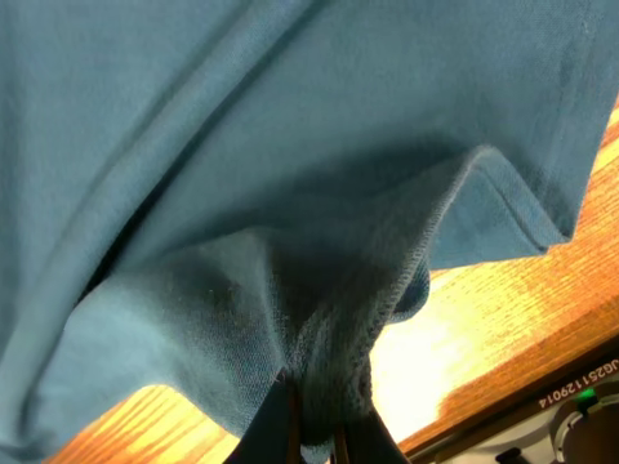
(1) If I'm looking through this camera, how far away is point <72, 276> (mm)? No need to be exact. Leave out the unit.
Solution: 277
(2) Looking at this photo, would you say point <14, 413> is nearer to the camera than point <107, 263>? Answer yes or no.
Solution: no
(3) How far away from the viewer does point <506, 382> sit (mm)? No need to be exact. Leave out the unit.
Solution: 243
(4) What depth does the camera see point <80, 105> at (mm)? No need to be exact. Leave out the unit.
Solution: 245
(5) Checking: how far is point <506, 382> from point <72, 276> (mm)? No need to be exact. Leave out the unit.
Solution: 279
